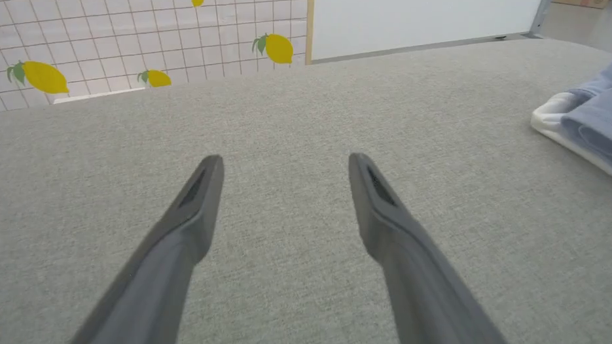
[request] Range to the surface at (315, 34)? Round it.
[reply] 103 centimeters
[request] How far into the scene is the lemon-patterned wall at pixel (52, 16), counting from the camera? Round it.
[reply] 60 centimeters
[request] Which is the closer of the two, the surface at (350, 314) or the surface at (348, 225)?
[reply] the surface at (350, 314)
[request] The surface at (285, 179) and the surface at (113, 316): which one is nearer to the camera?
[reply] the surface at (113, 316)
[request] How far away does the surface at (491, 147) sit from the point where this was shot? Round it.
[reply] 26 centimeters
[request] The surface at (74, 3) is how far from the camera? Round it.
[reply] 61 centimeters
